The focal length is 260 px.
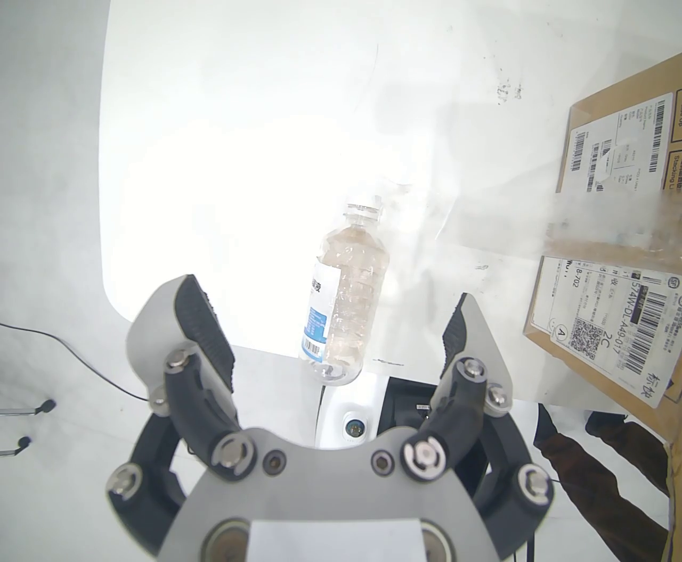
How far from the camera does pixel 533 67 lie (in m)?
0.214

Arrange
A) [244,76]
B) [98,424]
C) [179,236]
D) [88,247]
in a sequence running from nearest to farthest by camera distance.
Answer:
[244,76], [179,236], [88,247], [98,424]

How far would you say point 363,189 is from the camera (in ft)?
0.835

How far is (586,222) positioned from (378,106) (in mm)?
215

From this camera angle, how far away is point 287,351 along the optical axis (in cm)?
30.7

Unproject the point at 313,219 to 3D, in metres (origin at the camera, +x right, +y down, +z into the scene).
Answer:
(-0.018, -0.065, 0.266)

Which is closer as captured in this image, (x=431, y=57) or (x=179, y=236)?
(x=431, y=57)

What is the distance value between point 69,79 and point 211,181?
46.16 inches

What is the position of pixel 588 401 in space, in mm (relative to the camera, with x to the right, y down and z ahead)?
(318, 148, 289)

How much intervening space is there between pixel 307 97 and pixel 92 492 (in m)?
2.104

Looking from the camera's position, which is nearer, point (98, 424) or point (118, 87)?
point (118, 87)

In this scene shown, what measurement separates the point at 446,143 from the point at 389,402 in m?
0.693

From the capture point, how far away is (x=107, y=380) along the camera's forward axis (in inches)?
42.39

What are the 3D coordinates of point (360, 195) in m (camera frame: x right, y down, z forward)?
(0.028, -0.081, 0.239)

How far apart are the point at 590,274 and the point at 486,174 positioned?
0.412ft

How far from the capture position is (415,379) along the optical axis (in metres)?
0.301

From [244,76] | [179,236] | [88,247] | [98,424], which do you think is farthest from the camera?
[98,424]

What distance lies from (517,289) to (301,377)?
0.880 meters

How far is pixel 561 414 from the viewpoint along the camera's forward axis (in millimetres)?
942

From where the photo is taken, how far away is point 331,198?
10.21 inches

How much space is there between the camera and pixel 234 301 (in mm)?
297

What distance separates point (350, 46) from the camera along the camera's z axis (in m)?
0.224

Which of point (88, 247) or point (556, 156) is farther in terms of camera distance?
point (88, 247)
